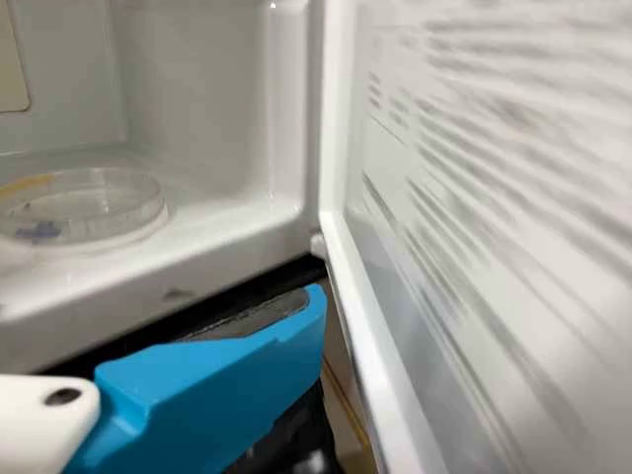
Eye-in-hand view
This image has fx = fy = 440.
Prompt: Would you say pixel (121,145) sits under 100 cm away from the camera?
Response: yes

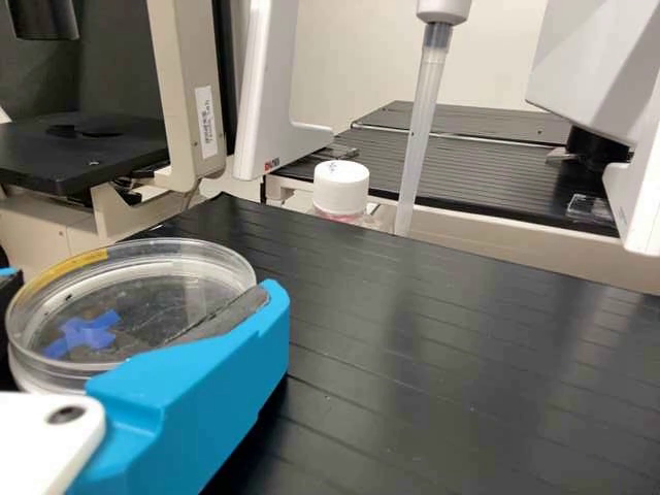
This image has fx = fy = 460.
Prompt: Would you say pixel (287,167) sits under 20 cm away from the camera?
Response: no

